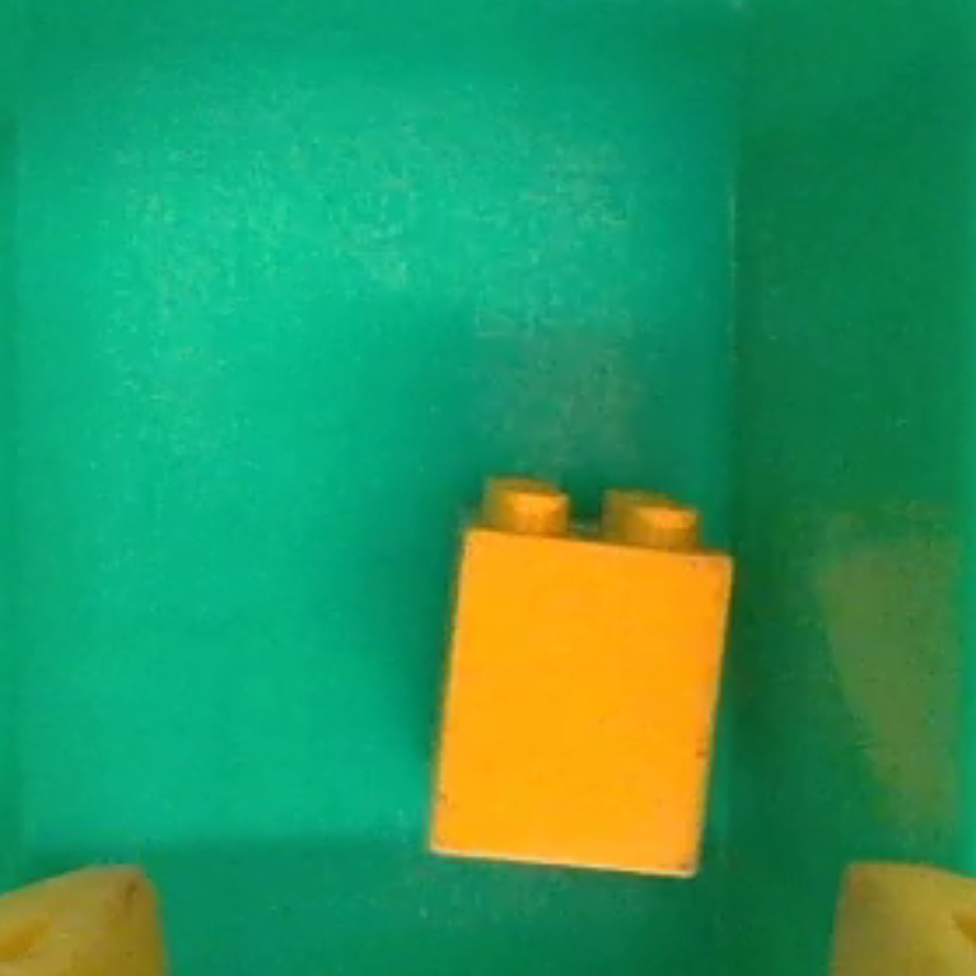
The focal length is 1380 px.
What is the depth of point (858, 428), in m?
0.147
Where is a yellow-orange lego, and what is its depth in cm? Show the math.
Location: (578, 687)
Opposite edges: (449, 664), (717, 693)
Size in the image = sqrt((717 - 449)^2 + (693 - 664)^2) = 270 px
Actual size ≈ 3.1 cm
Depth = focal length * actual size / size in the image = 1380 * 3.1 / 270 = 15.8 cm
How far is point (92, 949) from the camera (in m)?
0.080
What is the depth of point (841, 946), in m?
0.091
